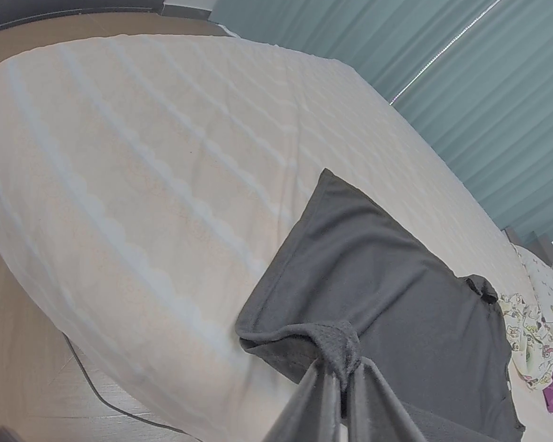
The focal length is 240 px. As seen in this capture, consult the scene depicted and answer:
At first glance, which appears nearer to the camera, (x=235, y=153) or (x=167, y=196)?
(x=167, y=196)

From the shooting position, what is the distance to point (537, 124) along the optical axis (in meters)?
0.946

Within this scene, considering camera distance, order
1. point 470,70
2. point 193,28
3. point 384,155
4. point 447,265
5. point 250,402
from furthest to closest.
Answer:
1. point 193,28
2. point 470,70
3. point 384,155
4. point 447,265
5. point 250,402

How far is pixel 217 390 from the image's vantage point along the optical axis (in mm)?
168

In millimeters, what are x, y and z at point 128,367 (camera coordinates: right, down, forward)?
(-125, 111, 170)

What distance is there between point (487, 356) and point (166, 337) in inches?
20.28

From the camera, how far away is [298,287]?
234 mm

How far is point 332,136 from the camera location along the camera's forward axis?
1.630 ft

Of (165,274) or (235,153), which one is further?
(235,153)

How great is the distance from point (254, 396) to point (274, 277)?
0.345ft

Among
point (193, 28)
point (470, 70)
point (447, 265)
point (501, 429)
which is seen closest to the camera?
point (501, 429)

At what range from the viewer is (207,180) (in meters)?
0.267

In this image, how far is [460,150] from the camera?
133.1 centimetres

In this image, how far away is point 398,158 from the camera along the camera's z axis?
0.662 meters

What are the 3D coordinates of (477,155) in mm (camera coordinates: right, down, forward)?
(1326, -480, 1283)

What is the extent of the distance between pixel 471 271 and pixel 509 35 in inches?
60.94

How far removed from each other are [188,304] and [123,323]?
52 millimetres

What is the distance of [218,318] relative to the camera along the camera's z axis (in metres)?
0.192

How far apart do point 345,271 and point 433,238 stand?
1.090 feet

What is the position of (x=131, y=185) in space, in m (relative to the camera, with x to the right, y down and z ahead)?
(-0.134, -0.033, 0.218)

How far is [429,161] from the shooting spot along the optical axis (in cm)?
91.0

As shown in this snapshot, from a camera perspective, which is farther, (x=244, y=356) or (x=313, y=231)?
(x=313, y=231)

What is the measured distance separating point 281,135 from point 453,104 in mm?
1509
